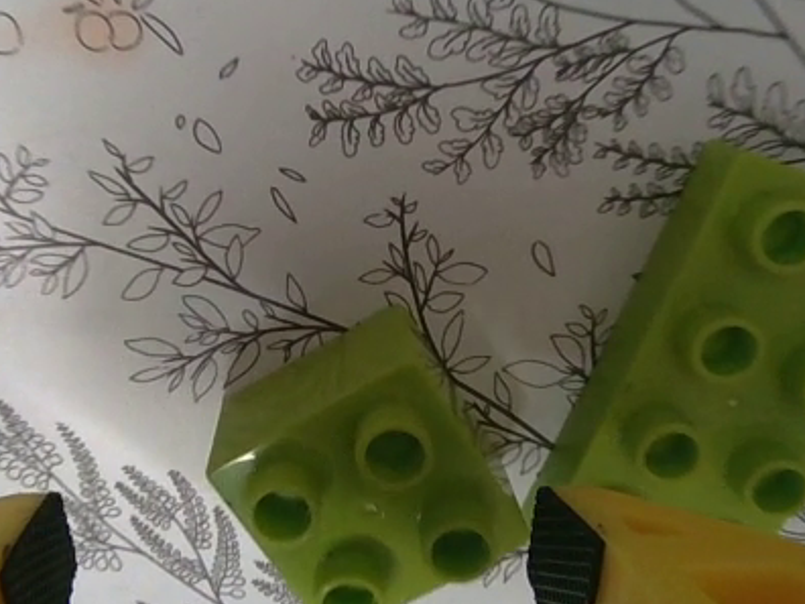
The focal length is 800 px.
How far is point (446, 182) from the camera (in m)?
0.110
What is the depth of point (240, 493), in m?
0.095
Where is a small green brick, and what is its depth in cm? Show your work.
Pixel: (348, 464)
Opposite edges: (289, 364), (422, 593)
Span in the image = √((422 - 289)² + (593 - 364)²) = 265 px
Real span ≈ 3.4 cm
Depth = focal length · real span / span in the image = 800 · 3.4 / 265 = 10.3 cm
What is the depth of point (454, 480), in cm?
9.5
